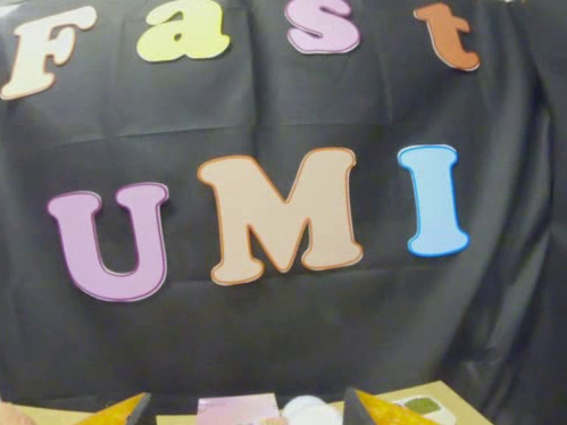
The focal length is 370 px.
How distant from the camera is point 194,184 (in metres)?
0.843

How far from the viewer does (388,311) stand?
880mm

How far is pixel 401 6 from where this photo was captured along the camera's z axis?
0.951 meters

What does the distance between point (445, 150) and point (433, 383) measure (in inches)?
27.16

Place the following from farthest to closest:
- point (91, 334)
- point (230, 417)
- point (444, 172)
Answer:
point (444, 172) → point (91, 334) → point (230, 417)

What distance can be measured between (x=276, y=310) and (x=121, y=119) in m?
0.653

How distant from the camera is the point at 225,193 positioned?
2.788 ft

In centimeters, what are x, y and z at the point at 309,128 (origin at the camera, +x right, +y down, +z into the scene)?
(6.5, -23.3, 88.3)

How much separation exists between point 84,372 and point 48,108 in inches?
31.47

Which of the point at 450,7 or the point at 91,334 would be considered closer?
the point at 91,334

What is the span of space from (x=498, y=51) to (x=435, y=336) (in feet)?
3.358

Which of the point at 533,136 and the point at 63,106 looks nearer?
the point at 63,106

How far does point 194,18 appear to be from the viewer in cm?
85.8

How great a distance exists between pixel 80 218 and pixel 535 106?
4.404ft

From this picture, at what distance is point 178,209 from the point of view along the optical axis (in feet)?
2.739

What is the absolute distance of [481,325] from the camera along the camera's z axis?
86.8cm

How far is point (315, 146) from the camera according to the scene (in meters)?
0.884

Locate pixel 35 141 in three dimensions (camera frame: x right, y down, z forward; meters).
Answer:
(-0.621, -0.231, 0.789)

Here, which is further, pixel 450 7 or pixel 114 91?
pixel 450 7

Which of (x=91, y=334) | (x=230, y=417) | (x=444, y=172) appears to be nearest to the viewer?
(x=230, y=417)

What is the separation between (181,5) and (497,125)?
3.135 feet

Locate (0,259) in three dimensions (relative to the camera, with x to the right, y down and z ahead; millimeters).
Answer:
(-731, 116, 759)

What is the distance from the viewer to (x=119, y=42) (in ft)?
2.726
